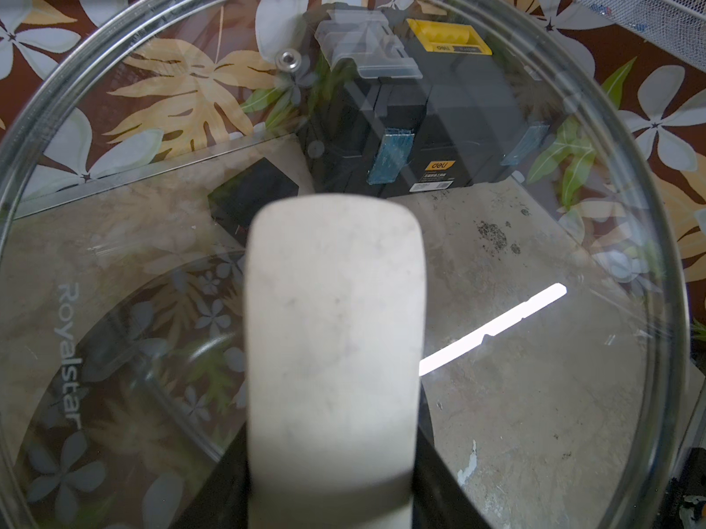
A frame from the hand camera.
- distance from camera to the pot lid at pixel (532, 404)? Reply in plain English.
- In camera coordinates, the pot lid at pixel (532, 404) has a depth of 41.8cm.
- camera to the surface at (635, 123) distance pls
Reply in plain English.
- The camera depth at the surface at (635, 123) is 52.1cm.
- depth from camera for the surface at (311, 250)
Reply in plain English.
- The depth of the surface at (311, 250) is 6.4cm.
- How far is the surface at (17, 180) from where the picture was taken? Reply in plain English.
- The depth of the surface at (17, 180) is 12.6cm.
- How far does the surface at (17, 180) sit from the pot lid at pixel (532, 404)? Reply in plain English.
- As the crow flies, the pot lid at pixel (532, 404) to the surface at (17, 180) is 53.4cm.
